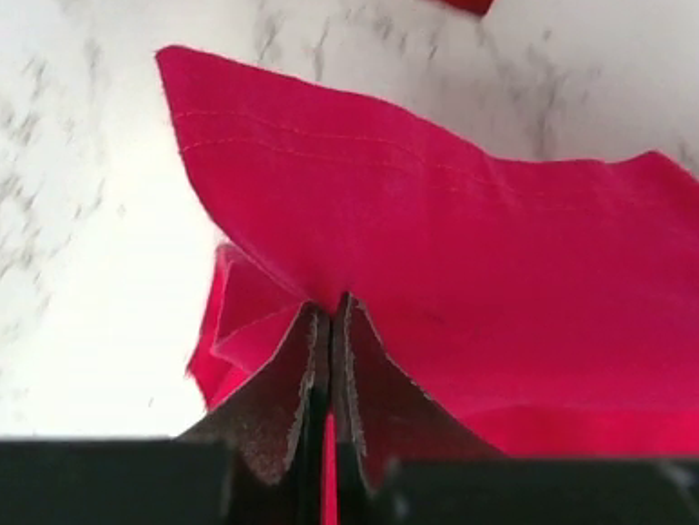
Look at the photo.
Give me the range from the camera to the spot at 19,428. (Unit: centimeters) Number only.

35.1

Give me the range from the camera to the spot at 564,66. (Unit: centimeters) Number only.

29.8

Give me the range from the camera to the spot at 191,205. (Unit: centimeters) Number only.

32.1

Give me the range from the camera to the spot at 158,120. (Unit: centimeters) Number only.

31.3

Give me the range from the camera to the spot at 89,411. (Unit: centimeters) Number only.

34.7

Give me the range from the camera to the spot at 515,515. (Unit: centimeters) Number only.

3.3

